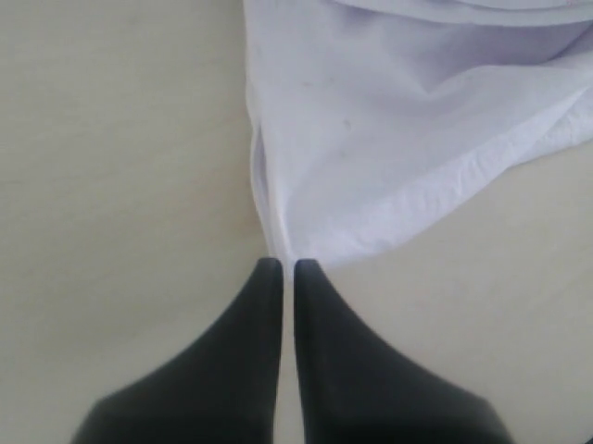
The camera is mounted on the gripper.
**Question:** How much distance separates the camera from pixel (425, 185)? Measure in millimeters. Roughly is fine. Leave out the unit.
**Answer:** 202

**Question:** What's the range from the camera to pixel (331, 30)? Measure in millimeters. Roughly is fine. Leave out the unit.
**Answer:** 195

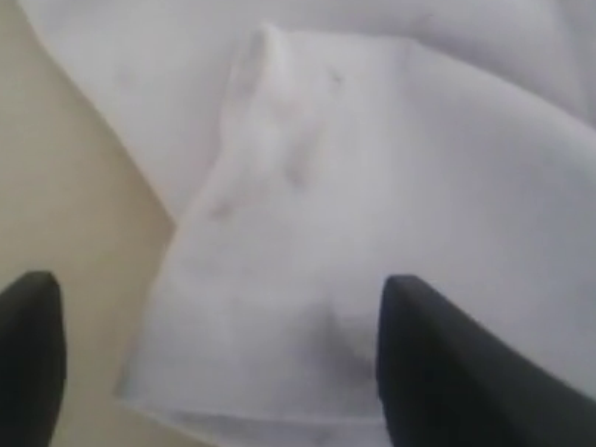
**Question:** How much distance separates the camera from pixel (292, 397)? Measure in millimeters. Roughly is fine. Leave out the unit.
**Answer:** 153

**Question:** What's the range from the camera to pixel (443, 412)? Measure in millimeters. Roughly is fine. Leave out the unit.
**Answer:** 105

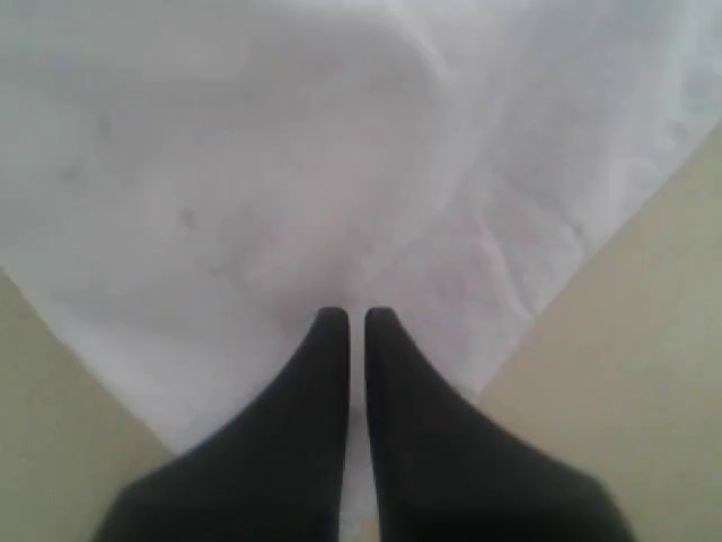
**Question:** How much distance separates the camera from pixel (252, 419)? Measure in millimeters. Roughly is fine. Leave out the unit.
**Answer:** 81

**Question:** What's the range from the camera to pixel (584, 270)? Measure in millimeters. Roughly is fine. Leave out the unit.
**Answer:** 168

